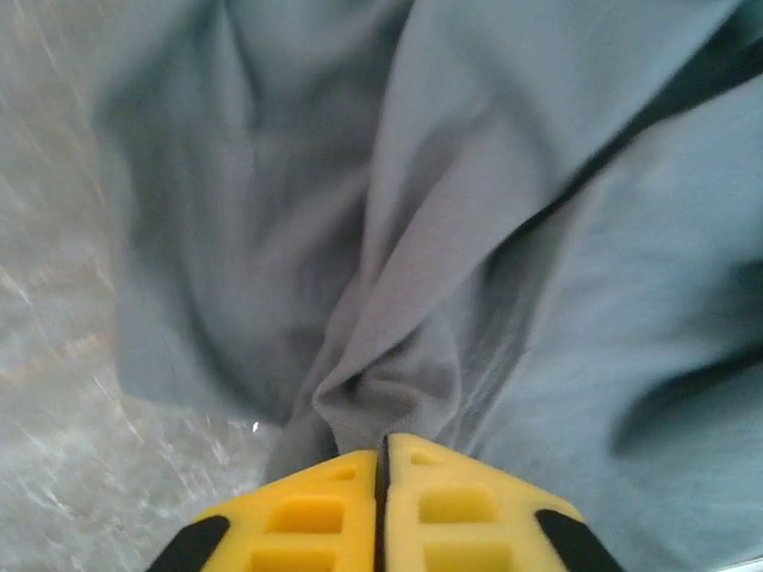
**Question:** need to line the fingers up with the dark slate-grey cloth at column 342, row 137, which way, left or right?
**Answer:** Left.

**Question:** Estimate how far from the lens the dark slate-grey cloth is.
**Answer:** Approximately 0.158 metres.

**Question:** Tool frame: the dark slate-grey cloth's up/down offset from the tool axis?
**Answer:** 0.049 metres up.

